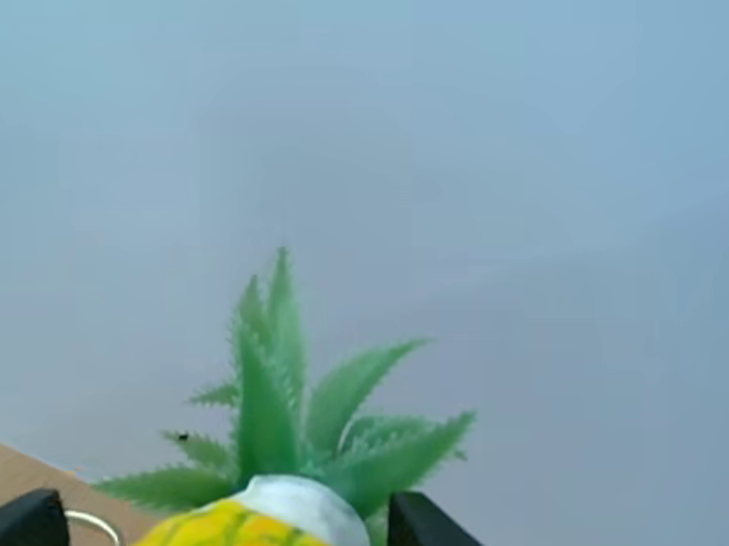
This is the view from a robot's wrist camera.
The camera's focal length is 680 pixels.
Input: Between point x=717, y=172 and point x=535, y=464, which is nearer the lens?
Output: point x=717, y=172
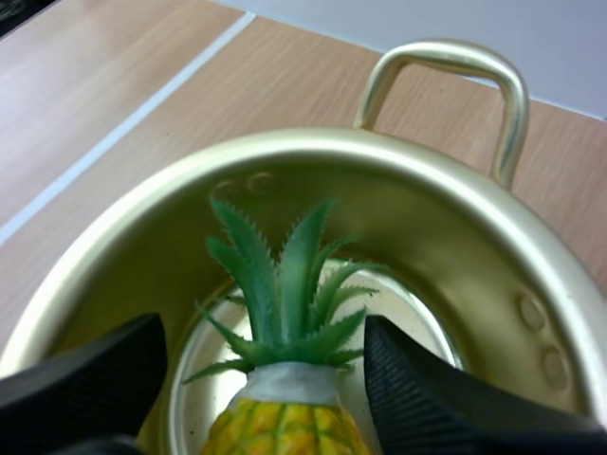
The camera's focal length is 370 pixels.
Input: Between point x=7, y=336 and the pot at x=446, y=190, which is nearer the lens?
Output: pot at x=446, y=190
